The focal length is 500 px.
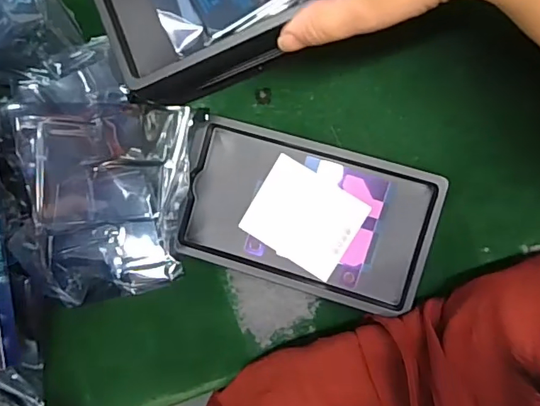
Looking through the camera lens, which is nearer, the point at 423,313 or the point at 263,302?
the point at 423,313

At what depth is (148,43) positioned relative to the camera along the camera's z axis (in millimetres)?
281

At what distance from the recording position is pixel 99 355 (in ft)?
1.166

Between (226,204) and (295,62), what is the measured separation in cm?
10.5

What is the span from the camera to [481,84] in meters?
0.314

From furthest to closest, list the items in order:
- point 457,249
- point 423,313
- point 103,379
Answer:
point 103,379, point 457,249, point 423,313

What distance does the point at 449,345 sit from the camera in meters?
0.261

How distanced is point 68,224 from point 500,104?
288mm

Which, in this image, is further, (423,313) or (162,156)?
(162,156)

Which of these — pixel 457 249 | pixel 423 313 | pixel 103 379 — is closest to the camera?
pixel 423 313

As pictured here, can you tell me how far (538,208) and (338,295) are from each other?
135 mm

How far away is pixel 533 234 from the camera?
31.5 cm

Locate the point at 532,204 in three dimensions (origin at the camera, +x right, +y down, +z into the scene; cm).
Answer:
(16.4, 0.1, 31.4)

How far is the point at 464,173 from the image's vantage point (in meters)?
0.319

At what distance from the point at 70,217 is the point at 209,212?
9.4 cm

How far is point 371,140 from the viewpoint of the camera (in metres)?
0.328

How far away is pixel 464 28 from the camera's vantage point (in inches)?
12.28

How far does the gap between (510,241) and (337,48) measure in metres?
0.165

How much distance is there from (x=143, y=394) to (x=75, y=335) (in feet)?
0.208

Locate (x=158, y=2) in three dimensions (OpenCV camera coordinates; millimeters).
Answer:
(-62, -111, 279)

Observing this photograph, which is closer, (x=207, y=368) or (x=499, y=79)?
(x=499, y=79)

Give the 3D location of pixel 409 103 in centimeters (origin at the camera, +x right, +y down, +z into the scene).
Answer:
(9.0, -6.4, 32.3)

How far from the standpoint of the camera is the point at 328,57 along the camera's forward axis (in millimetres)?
330
